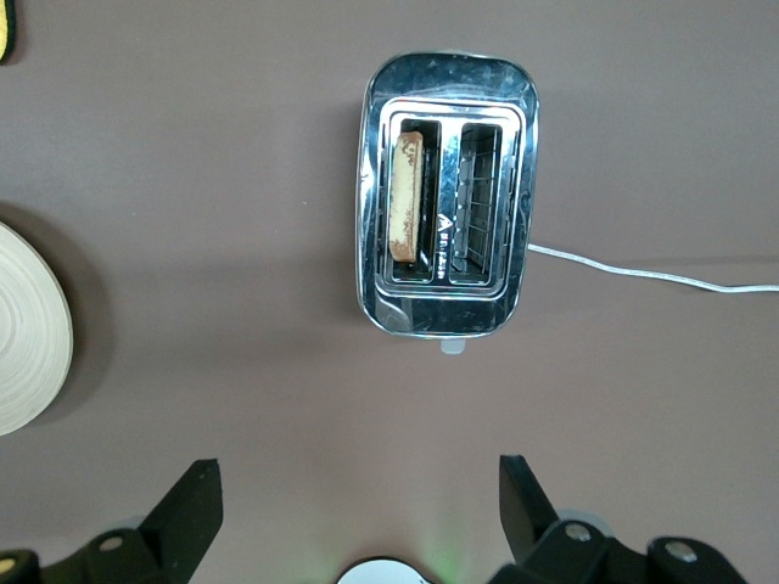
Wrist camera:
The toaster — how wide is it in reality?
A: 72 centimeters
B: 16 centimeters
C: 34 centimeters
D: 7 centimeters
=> B: 16 centimeters
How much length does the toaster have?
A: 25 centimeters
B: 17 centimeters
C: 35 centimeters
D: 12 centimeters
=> A: 25 centimeters
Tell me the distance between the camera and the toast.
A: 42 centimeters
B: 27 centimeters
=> A: 42 centimeters
